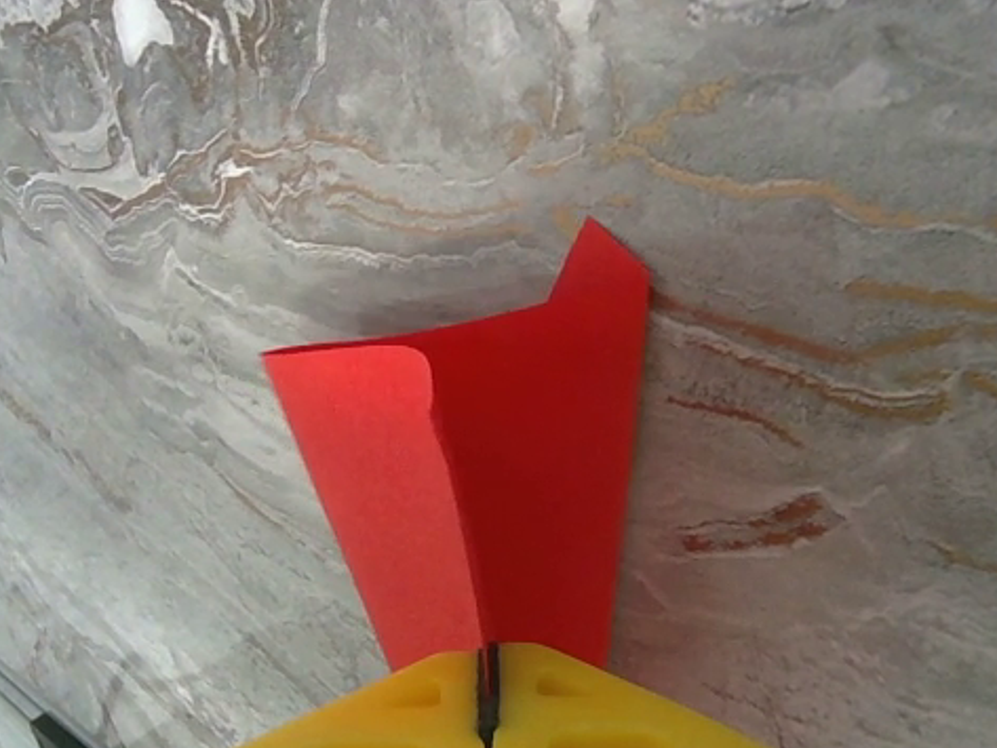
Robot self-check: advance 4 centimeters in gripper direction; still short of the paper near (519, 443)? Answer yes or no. no
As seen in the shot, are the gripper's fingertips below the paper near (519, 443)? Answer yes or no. yes
